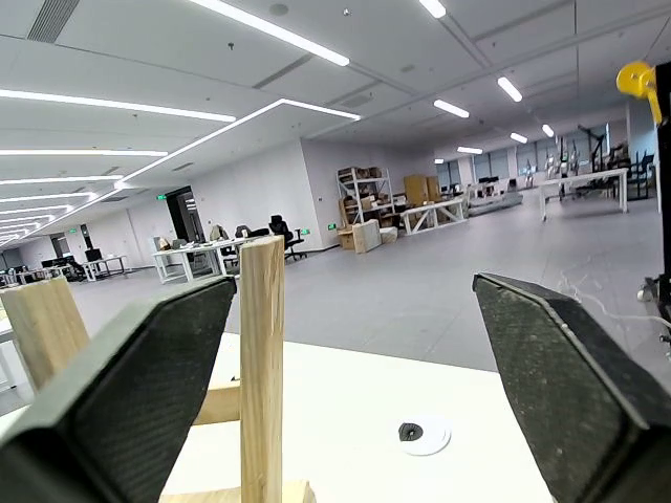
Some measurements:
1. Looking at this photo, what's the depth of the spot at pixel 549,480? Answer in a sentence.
Along the camera's viewing axis, the spot at pixel 549,480 is 6.5 cm out.
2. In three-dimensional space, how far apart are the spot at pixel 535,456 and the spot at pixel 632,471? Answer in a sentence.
From the spot at pixel 535,456 to the spot at pixel 632,471 it is 2.6 cm.
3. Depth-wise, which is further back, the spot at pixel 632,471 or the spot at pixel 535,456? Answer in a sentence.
Of the spot at pixel 632,471 and the spot at pixel 535,456, the one farther from the camera is the spot at pixel 535,456.
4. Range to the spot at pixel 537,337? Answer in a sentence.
In this image, the depth of the spot at pixel 537,337 is roughly 6.8 cm.
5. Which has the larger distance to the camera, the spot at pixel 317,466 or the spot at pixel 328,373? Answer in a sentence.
Of the spot at pixel 317,466 and the spot at pixel 328,373, the camera is farther from the spot at pixel 328,373.
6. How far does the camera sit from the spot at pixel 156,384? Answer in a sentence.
From the lens, the spot at pixel 156,384 is about 6.2 cm away.
